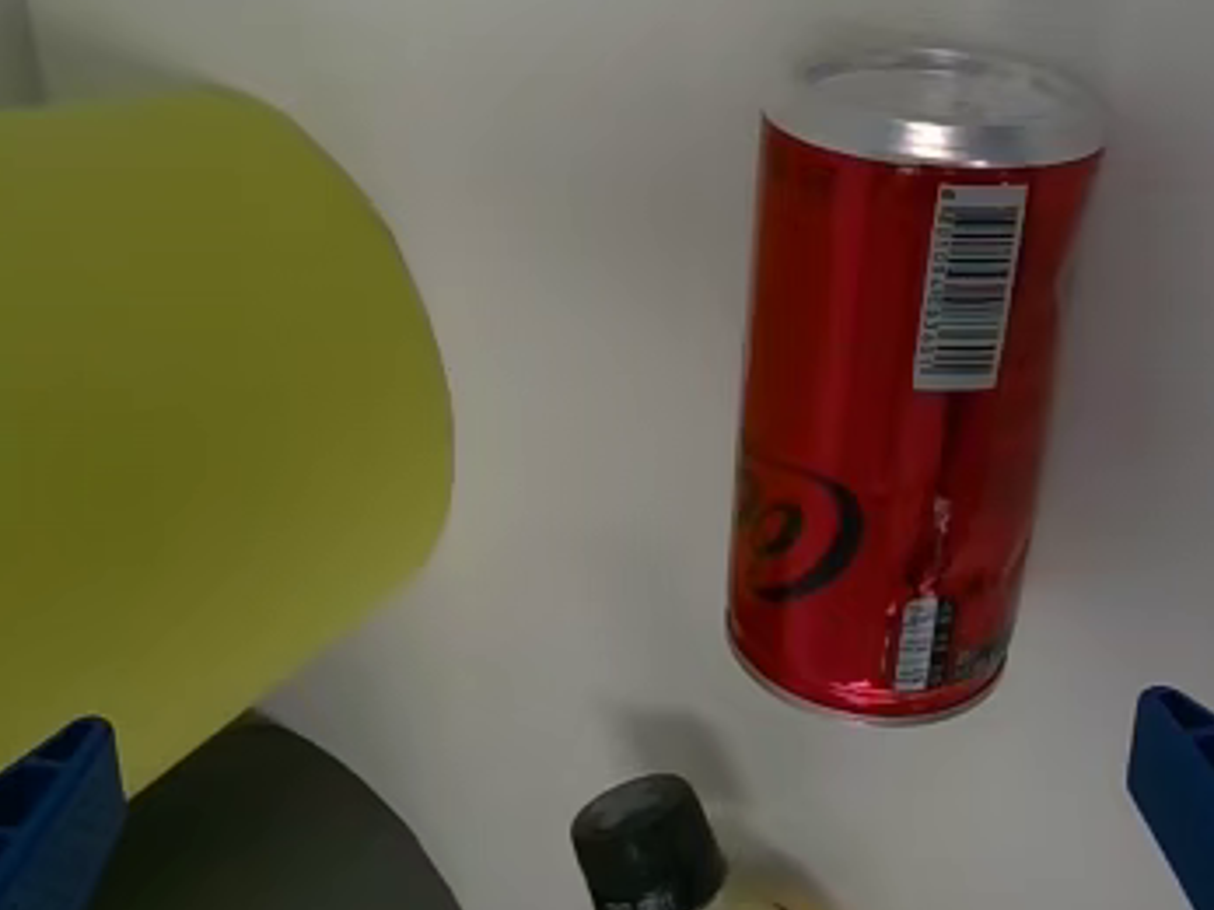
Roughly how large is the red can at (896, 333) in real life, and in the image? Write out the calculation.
Actual span ≈ 11.4 cm
Edge pixels: (828, 710), (947, 52)
Span in pixels = sqrt((947 - 828)^2 + (710 - 52)^2) = 669 px
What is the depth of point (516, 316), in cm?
32.6
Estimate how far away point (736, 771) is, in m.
0.33
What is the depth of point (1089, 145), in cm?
20.0
